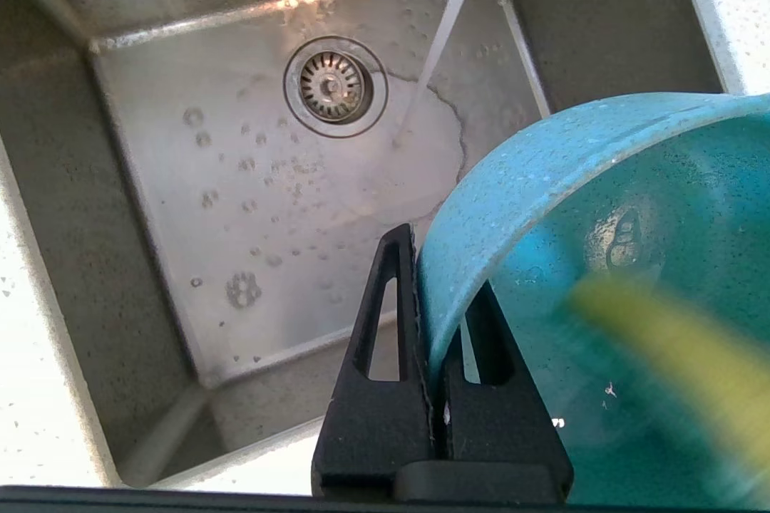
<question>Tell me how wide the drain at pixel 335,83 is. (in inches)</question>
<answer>4.8 inches</answer>
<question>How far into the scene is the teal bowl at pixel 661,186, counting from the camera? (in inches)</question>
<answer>5.8 inches</answer>
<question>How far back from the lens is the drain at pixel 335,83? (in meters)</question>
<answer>0.545 meters</answer>
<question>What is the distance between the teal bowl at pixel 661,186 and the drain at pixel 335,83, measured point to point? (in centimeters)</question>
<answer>46.0 centimeters</answer>
